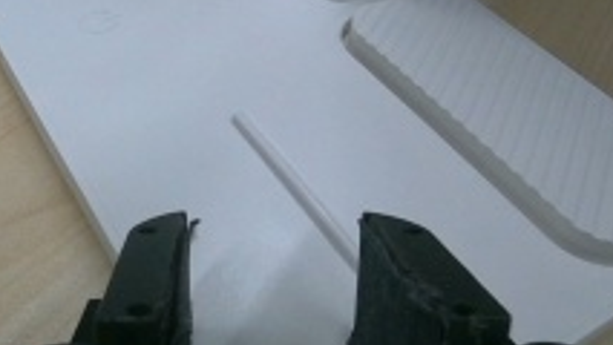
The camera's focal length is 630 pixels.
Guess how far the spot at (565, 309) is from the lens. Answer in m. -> 0.123 m
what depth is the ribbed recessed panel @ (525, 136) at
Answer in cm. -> 14.6 cm
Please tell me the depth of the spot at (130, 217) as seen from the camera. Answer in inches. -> 4.8 in
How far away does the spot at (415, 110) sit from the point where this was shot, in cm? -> 15.2 cm
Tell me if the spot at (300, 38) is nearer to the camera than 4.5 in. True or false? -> false
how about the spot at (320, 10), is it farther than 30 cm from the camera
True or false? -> false
